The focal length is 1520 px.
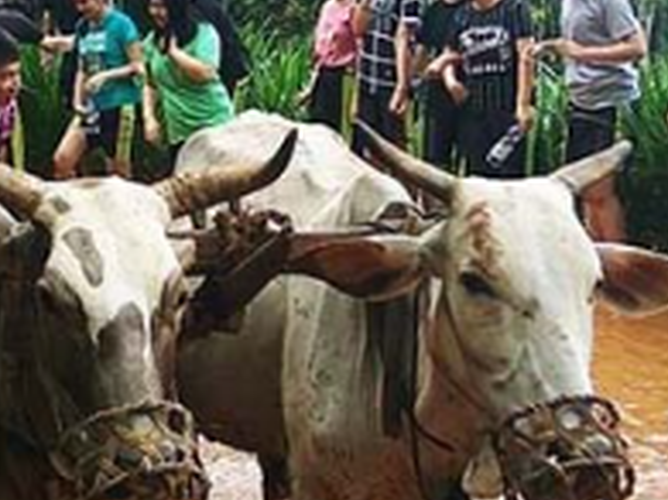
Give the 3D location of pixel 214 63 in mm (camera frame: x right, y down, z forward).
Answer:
(-721, -1112, 9143)

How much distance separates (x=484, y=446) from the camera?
3.62 meters

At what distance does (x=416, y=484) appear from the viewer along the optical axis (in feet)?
13.1

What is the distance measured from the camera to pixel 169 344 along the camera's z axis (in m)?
3.41

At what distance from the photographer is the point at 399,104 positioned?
9.43 m

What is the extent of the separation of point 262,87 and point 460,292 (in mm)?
8892

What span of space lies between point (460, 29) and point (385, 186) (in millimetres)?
4705

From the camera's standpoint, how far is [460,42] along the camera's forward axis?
345 inches

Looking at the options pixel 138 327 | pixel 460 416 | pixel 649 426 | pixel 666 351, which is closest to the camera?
pixel 138 327

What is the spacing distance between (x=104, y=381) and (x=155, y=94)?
22.5 ft

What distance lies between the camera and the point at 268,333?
4449 mm

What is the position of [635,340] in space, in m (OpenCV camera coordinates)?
(1.67, 0.51, 8.75)

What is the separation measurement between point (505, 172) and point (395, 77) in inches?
40.3

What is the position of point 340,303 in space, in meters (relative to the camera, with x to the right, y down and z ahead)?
(0.02, 0.14, 4.10)

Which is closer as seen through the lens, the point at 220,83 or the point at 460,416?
the point at 460,416

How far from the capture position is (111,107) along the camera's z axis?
9894 mm

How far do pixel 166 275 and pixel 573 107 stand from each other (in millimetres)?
6096

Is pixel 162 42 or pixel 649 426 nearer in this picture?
pixel 649 426

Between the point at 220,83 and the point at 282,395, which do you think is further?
the point at 220,83

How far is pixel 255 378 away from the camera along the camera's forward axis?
4507mm

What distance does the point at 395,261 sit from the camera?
3.70 m

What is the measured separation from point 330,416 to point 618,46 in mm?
5206

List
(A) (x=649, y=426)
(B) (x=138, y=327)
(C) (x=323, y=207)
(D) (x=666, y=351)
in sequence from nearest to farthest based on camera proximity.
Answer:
1. (B) (x=138, y=327)
2. (C) (x=323, y=207)
3. (A) (x=649, y=426)
4. (D) (x=666, y=351)
